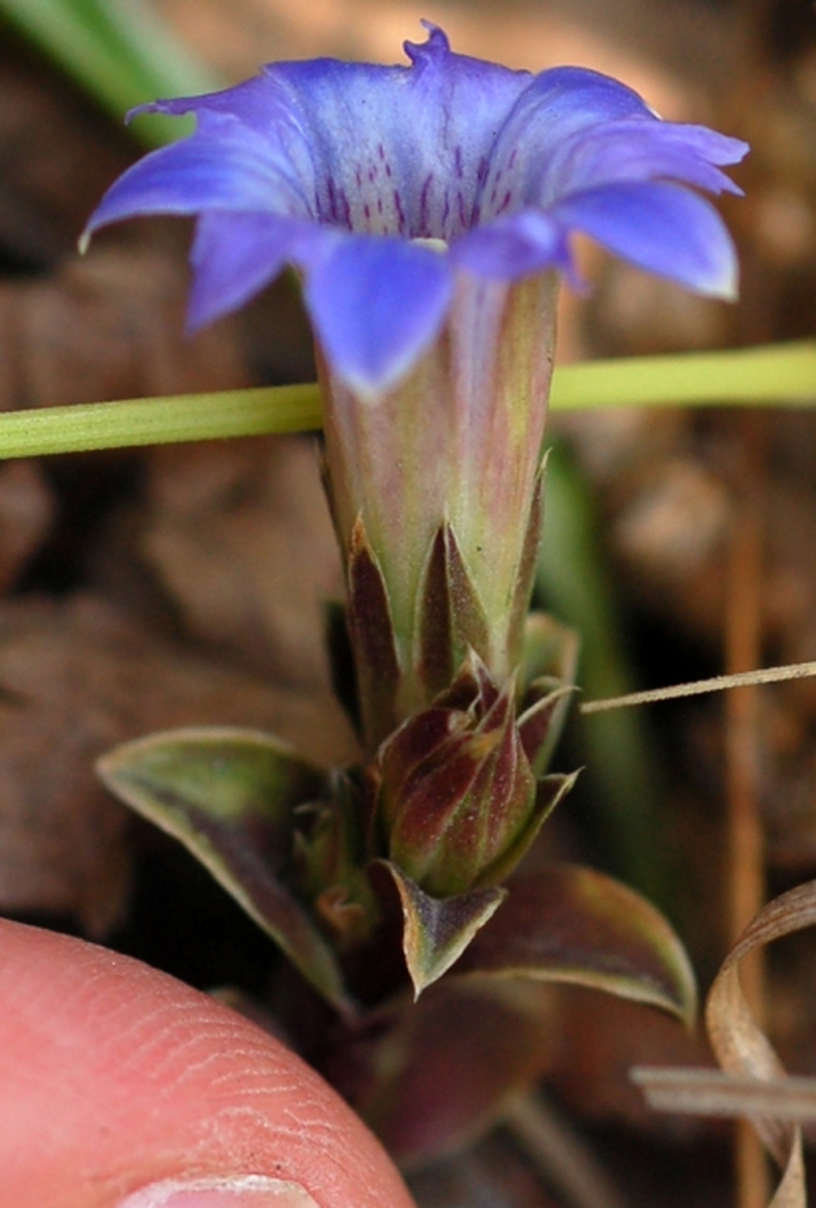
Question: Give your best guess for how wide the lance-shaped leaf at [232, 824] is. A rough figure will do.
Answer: 6 mm

